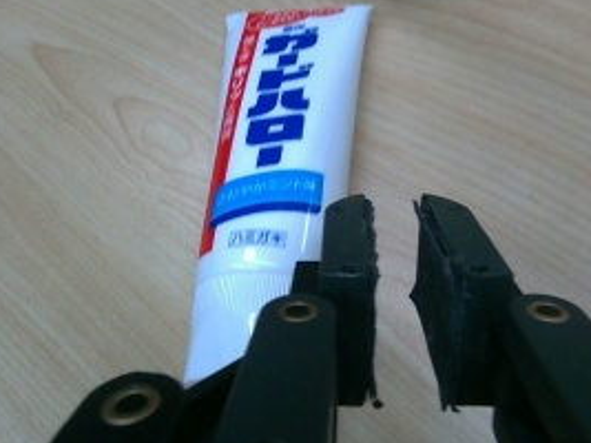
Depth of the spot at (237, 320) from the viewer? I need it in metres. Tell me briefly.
About 0.112m.
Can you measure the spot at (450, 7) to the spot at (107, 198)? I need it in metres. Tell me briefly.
About 0.159m apart.
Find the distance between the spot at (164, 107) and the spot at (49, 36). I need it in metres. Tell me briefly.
About 0.076m, straight-line.
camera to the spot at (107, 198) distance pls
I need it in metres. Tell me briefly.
The depth is 0.186m.
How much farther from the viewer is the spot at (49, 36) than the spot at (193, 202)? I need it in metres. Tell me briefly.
0.050m farther.
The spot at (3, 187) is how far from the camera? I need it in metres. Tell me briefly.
It's about 0.196m away.
